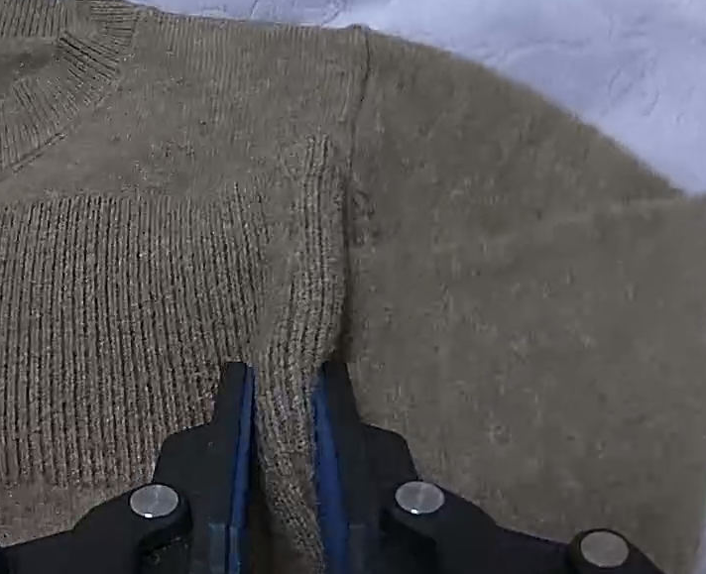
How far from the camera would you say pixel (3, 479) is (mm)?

That's 116mm.

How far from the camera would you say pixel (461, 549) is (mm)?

That's 72mm.

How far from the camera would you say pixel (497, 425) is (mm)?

That's 117mm.

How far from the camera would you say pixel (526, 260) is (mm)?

That's 133mm.

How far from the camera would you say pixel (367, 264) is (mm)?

That's 135mm.

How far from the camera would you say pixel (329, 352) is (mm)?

That's 120mm.

